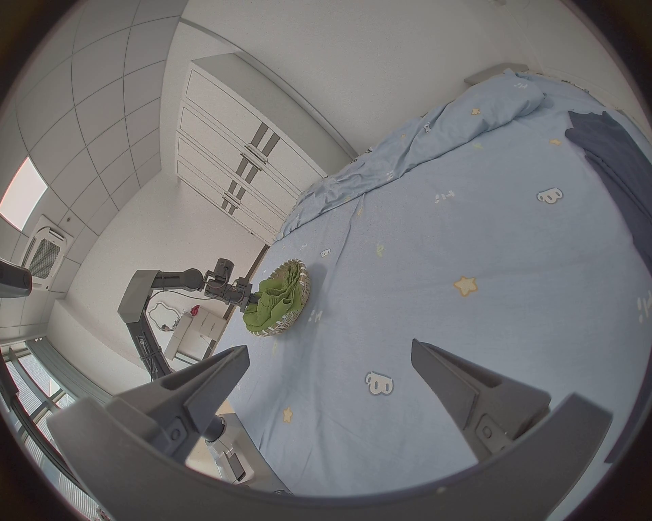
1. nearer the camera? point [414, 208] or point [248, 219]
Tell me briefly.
From the camera's viewpoint, the closer of point [414, 208] and point [248, 219] is point [414, 208].
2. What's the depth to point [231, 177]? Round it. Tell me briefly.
Point [231, 177] has a depth from the camera of 64 inches.
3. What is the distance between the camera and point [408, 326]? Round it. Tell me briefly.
Along the camera's viewing axis, point [408, 326] is 10 inches out.
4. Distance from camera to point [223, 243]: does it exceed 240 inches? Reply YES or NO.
NO.
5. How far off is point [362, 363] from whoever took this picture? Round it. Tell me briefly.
Point [362, 363] has a depth from the camera of 11 inches.
